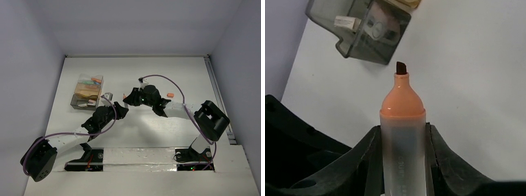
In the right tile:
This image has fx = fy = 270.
The range from the camera to the orange highlighter near (403, 167) is 14.3 cm.
As the crow flies, the point at (327, 132) to the orange highlighter near (403, 167) is 32.9 cm.
Of the point at (334, 31) and the point at (483, 115), the camera is closer to the point at (483, 115).
The range from the camera to the point at (327, 132) is 45.2 cm.
The depth at the point at (369, 34) is 31.9 cm.
Measured from the camera, the point at (441, 170) is 8.5 cm away.
